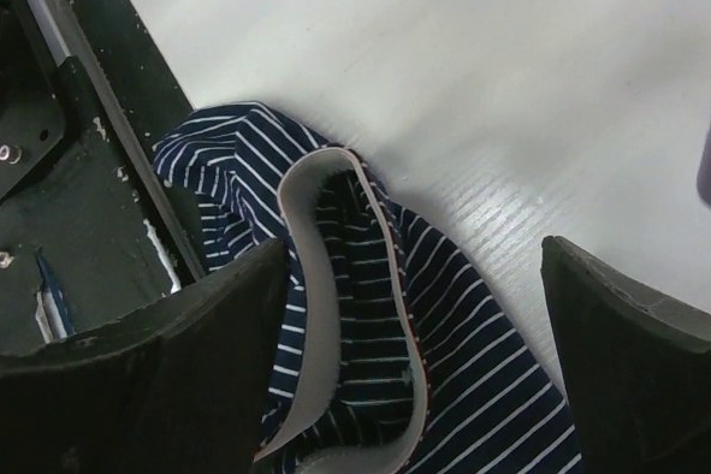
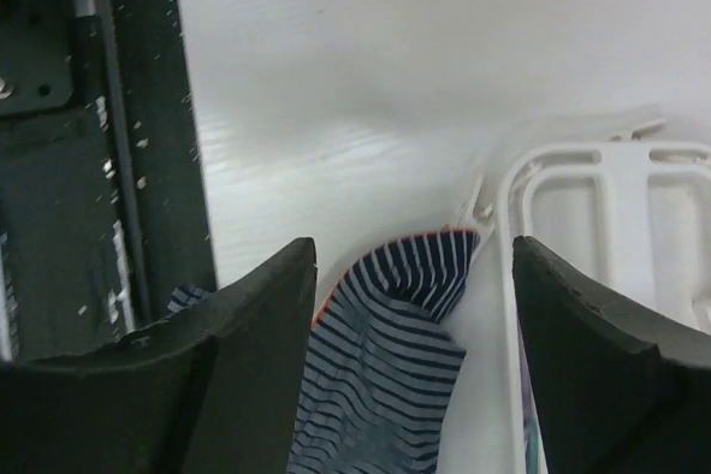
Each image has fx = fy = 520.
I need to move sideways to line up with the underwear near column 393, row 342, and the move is 1.1 centimeters to the left.
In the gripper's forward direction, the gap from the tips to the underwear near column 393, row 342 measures 1.6 centimeters.
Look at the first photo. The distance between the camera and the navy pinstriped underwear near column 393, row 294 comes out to 18.6 centimeters.
